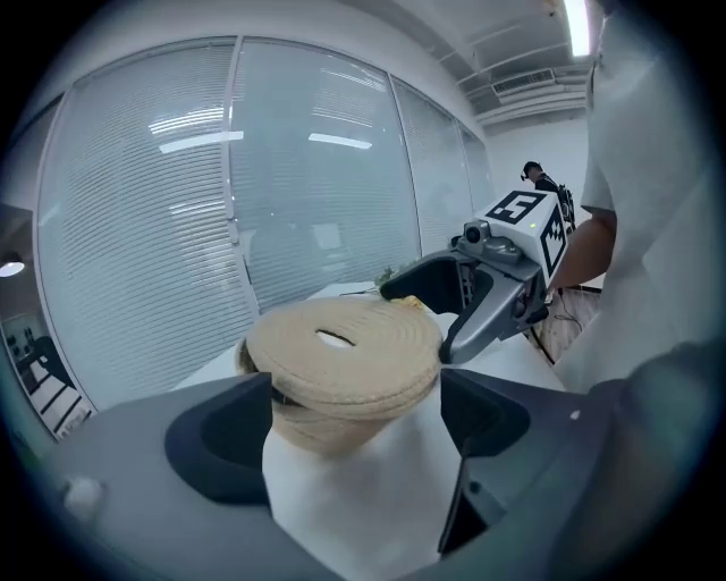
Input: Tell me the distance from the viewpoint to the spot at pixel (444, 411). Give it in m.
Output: The camera is 0.071 meters from the spot at pixel (444, 411).
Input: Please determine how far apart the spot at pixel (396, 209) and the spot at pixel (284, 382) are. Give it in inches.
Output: Estimated: 43.6 inches.
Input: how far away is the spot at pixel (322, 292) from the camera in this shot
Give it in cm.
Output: It's roughly 73.9 centimeters from the lens.
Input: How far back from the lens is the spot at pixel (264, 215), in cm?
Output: 60.9 centimeters from the camera.
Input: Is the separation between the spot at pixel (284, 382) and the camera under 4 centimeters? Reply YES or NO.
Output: NO
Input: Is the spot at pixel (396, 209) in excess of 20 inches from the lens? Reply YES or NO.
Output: YES
